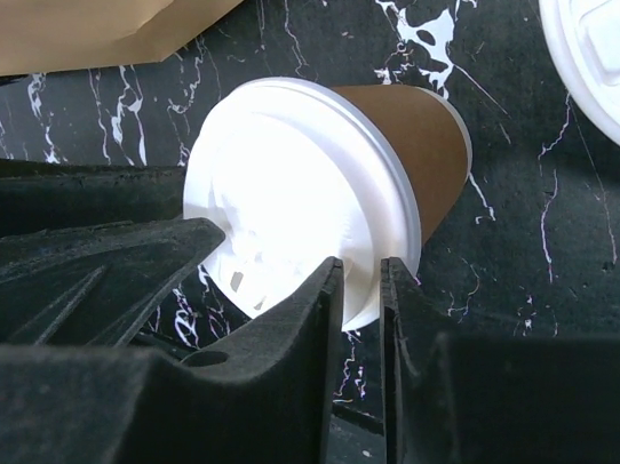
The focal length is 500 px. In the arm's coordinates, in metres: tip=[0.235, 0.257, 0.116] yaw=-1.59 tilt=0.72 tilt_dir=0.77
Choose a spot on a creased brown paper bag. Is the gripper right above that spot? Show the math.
Creased brown paper bag: at (28, 0)
Where the gripper would land: (358, 266)
Offset right in the image ≈ -0.144 m
Offset up in the image ≈ 0.075 m
Image right, in the arm's axes = (cos(yaw), sin(yaw)) = (cos(-1.59), sin(-1.59)) = (-0.019, -1.000)
Image up, in the arm's axes = (-sin(yaw), cos(yaw)) = (1.000, -0.019)
Move = offset right × image right + offset up × image up = -0.144 × (-0.019, -1.000) + 0.075 × (1.000, -0.019) = (0.078, 0.143) m
New position = tip + move = (0.235, 0.257) + (0.078, 0.143) = (0.313, 0.400) m
Length of the move = √(0.078² + 0.143²) = 0.163 m
Lined up (within 0.02 m)? 0.163 ≥ 0.02, so no
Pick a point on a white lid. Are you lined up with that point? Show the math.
White lid: at (296, 181)
Where the gripper would land: (358, 266)
Offset right in the image ≈ -0.020 m
Offset up in the image ≈ 0.025 m
Image right, in the arm's axes = (cos(yaw), sin(yaw)) = (cos(-1.59), sin(-1.59)) = (-0.019, -1.000)
Image up, in the arm's axes = (-sin(yaw), cos(yaw)) = (1.000, -0.019)
Move = offset right × image right + offset up × image up = -0.020 × (-0.019, -1.000) + 0.025 × (1.000, -0.019) = (0.025, 0.020) m
New position = tip + move = (0.235, 0.257) + (0.025, 0.020) = (0.260, 0.277) m
Length of the move = √(0.025² + 0.020²) = 0.032 m
Lined up (within 0.02 m)? 0.032 ≥ 0.02, so no
